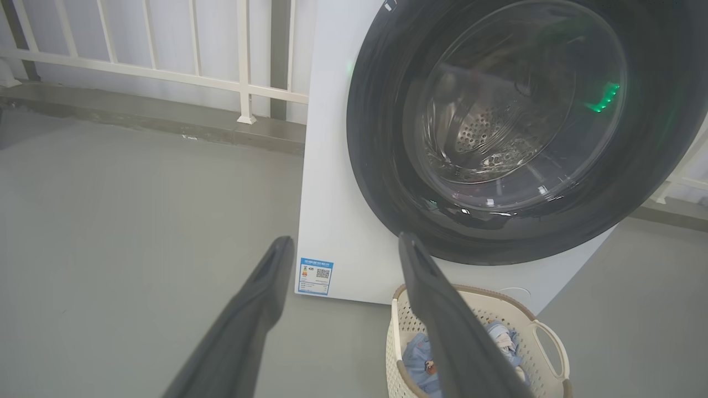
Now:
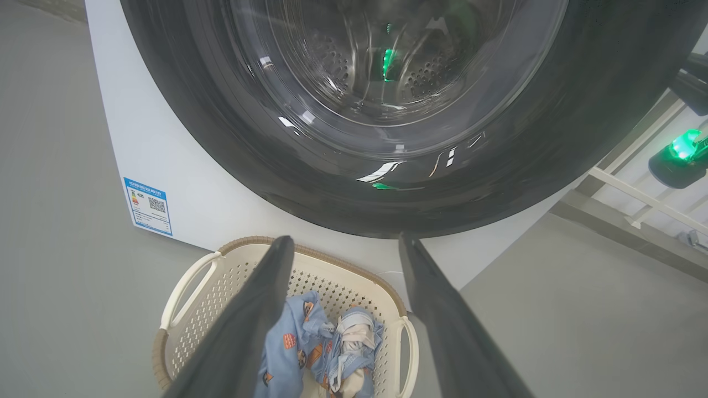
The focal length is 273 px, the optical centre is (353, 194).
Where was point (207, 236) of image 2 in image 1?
[358, 289]
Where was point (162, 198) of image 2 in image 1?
[329, 267]
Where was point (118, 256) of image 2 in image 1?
[293, 320]
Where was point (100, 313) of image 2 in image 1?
[306, 368]
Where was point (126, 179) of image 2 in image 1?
[302, 259]
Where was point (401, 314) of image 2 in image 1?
[532, 319]
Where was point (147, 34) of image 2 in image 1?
[362, 165]
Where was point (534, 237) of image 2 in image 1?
hidden
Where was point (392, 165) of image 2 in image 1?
[514, 212]
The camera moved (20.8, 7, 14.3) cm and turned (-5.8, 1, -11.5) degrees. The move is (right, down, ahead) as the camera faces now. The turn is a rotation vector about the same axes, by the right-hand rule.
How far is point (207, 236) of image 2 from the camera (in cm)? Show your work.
Match in image 1: (358, 289)
Lens distortion: small
With the camera's turn undone = (358, 289) rotated by (5.8, -1, 11.5) degrees = (337, 258)
Shift in x = 337 - 207 = 130 px
Pixels from centre = 337 - 353 = -16 px
Depth = (focal length * move right - pixels from centre * move ahead) / shift = (273 * 20.8 - (-16) * 14.3) / 130 = (5678.4 - (-228.8)) / 130 = 5907.2 / 130 = 45.4 cm
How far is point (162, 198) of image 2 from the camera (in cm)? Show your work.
Match in image 1: (329, 267)
Lens distortion: small
With the camera's turn undone = (329, 267) rotated by (5.8, -1, 11.5) degrees = (314, 232)
Shift in x = 314 - 162 = 152 px
Pixels from centre = 314 - 353 = -39 px
Depth = (focal length * move right - pixels from centre * move ahead) / shift = (273 * 20.8 - (-39) * 14.3) / 152 = (5678.4 - (-557.7)) / 152 = 6236.1 / 152 = 41.0 cm
